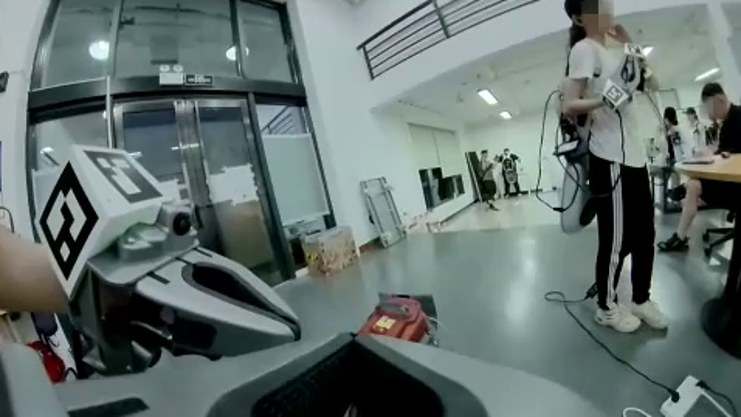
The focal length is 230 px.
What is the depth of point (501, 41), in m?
2.34
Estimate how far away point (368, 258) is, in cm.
330.4
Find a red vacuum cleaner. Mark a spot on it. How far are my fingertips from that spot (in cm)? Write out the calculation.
Where the fingertips would meet: pixel (341, 332), depth ≈ 10.7 cm
Red vacuum cleaner: pixel (400, 320), depth ≈ 80.4 cm
Forward = object depth - fingertip depth = 80.4 - 10.7 = 69.7 cm
Right of the fingertips ≈ 17.0 cm
Down from the fingertips ≈ 30.2 cm
Straight-line distance = sqrt(forward^2 + right^2 + down^2) = sqrt(69.7^2 + 17.0^2 + 30.2^2) = 77.8 cm
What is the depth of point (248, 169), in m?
2.76
